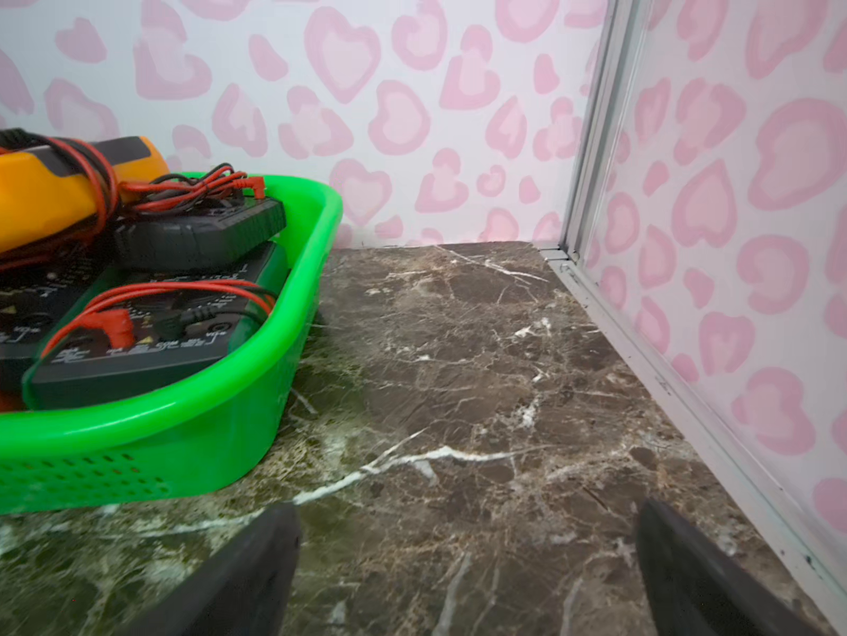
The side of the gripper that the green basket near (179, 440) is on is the left.
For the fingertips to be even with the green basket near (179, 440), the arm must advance 2 inches.
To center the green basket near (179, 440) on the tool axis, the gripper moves 5 inches to the left and 1 inch down.
